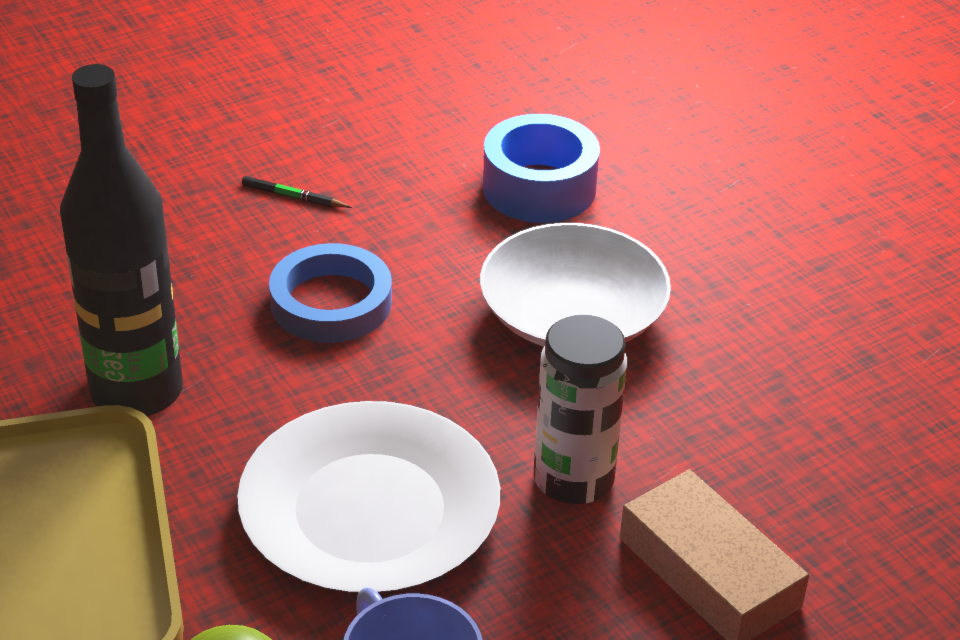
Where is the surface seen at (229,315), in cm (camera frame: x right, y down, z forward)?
(-21.6, -0.4, 152.5)

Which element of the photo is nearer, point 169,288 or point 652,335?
point 169,288

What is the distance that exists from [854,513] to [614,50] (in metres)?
0.674

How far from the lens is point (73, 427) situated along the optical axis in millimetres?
1411

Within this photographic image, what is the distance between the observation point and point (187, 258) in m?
1.582

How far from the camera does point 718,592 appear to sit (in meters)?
1.254

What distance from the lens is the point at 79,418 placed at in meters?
1.406

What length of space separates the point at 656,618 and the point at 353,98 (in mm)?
712

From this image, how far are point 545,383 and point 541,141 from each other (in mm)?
443

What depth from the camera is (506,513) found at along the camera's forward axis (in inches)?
53.44

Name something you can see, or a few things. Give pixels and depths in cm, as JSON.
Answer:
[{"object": "jar", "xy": [579, 408], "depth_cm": 129.3}]

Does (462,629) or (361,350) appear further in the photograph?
(361,350)

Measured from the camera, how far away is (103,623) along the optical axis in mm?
1263

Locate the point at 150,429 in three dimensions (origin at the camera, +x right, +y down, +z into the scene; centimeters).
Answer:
(-25.9, 8.6, 139.4)

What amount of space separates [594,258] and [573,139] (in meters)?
0.150

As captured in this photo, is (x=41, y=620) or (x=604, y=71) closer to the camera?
(x=41, y=620)

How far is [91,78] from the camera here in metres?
1.255

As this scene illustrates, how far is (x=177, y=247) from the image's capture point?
1594mm
